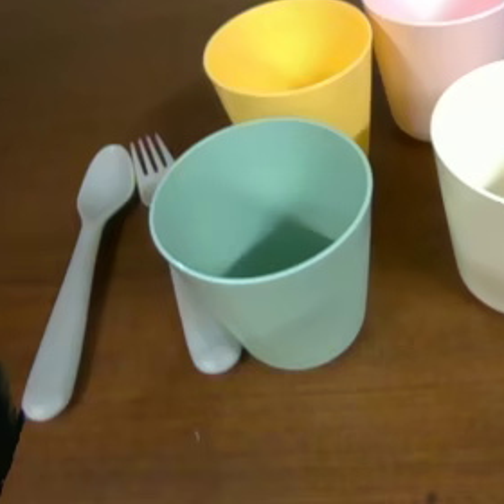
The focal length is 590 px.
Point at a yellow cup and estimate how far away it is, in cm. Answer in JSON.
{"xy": [288, 51], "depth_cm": 29.9}
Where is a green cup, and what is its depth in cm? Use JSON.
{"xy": [260, 207], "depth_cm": 25.2}
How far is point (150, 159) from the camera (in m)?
0.342
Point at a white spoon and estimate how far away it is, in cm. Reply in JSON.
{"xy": [108, 182], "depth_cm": 33.2}
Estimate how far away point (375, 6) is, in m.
0.287
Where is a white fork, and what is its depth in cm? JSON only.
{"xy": [213, 344], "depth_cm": 25.3}
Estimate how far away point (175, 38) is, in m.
0.448
